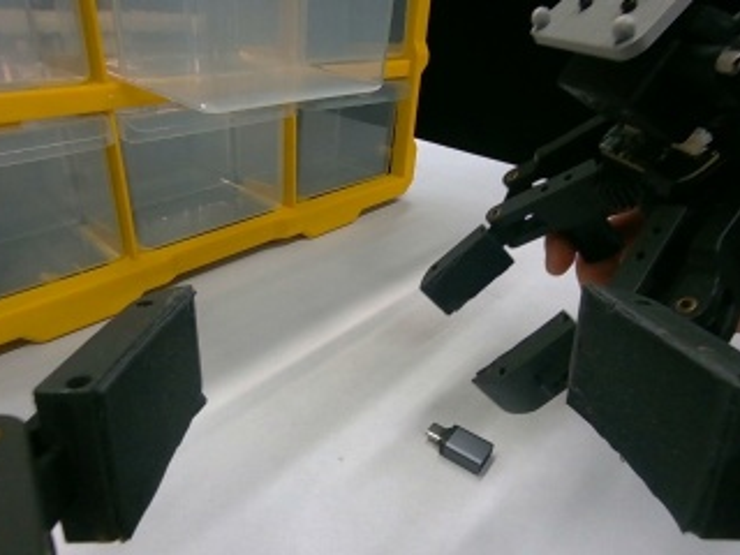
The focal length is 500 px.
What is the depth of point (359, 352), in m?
0.269
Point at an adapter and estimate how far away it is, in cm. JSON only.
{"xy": [459, 447], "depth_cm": 20.8}
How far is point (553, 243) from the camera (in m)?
0.223
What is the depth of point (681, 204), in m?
0.167
